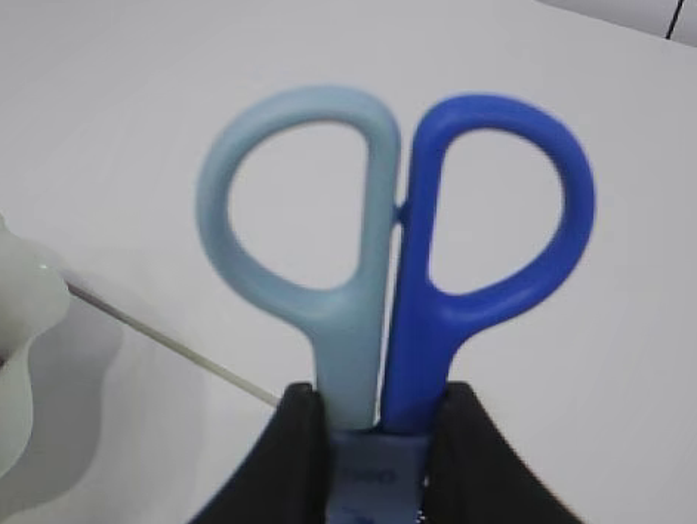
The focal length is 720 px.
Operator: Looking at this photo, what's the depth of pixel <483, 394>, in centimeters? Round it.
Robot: 34 cm
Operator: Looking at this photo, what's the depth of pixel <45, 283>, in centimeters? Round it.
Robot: 31 cm
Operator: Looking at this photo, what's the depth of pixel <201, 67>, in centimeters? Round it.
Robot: 57 cm
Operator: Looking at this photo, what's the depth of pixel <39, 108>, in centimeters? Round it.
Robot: 51 cm
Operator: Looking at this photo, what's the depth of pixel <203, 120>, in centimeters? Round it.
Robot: 51 cm
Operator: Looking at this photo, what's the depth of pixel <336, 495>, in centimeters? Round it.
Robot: 12 cm
